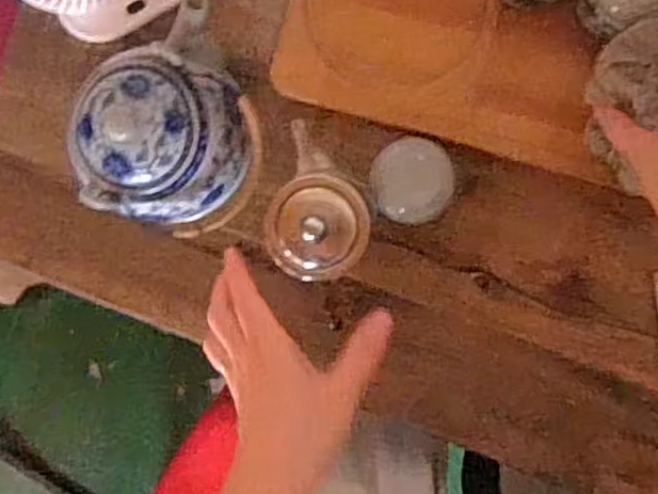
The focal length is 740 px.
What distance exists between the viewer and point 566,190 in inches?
23.54

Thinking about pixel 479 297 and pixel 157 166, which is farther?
pixel 479 297

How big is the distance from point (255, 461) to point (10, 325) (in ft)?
3.90

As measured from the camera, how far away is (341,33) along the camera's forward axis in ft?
1.95

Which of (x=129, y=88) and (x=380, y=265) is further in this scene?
(x=380, y=265)

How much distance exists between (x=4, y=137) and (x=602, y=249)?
20.38 inches

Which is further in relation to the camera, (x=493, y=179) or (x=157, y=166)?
(x=493, y=179)

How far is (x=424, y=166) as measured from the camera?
0.56 metres

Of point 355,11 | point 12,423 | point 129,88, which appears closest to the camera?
point 129,88

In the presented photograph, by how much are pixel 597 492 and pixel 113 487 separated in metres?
1.14

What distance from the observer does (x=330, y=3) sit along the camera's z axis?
596 millimetres

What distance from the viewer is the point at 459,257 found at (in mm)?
622

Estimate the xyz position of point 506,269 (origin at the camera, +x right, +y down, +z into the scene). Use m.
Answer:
(0.144, 0.016, 0.619)

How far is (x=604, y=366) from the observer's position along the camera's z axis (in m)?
0.61

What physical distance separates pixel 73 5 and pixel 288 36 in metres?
0.17

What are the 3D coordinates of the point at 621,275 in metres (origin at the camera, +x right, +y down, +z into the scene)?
(0.230, 0.021, 0.604)

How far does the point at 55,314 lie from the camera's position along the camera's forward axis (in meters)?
1.45

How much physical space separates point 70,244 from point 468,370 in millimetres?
362

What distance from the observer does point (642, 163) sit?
48.4cm

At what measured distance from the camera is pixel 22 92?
640mm

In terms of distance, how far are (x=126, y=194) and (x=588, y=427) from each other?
1.336 feet

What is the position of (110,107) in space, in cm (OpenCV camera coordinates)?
(-15.9, -10.2, 52.6)

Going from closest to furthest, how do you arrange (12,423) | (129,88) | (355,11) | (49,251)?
(129,88), (355,11), (49,251), (12,423)
